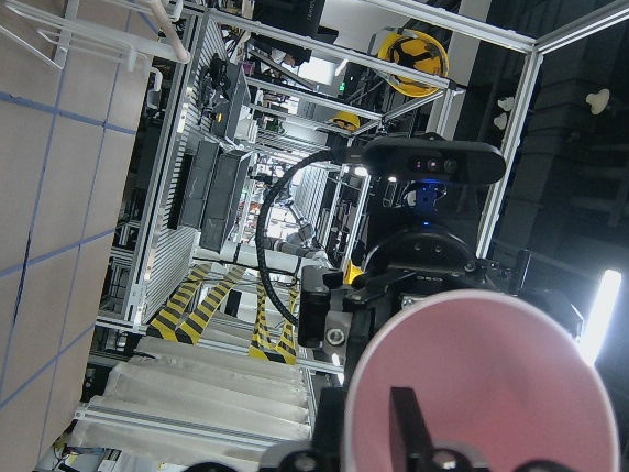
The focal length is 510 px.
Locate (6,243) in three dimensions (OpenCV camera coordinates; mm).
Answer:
(-430, 11, 721)

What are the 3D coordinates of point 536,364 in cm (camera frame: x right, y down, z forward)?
(7.2, 4.2, 16.4)

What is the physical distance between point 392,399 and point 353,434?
1.7 centimetres

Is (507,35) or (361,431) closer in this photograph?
(361,431)

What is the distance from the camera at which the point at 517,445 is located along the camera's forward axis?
0.17 m

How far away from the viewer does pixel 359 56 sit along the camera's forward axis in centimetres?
182.0

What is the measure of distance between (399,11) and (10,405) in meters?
1.17

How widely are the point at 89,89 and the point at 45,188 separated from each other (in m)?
0.20

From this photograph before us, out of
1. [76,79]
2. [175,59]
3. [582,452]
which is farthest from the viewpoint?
[76,79]

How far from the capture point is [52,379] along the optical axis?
1.06 meters

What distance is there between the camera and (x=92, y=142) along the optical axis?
96.3 cm

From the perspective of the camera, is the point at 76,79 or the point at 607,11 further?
the point at 607,11

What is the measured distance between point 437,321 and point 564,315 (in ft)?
0.33

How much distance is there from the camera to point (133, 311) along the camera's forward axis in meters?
1.86

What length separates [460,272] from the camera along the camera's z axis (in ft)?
0.94

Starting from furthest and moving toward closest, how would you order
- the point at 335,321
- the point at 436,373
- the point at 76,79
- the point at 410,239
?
the point at 76,79 > the point at 410,239 > the point at 335,321 > the point at 436,373

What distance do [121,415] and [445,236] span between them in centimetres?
143.4

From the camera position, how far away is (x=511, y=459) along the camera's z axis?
0.546ft

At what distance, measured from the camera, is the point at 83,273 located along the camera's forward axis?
109.5 cm

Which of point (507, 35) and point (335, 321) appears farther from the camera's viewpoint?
point (507, 35)

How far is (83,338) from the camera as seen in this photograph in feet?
3.99

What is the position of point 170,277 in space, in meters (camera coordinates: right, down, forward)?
(-0.672, 0.196, 2.409)

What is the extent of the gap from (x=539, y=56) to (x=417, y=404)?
1.35m
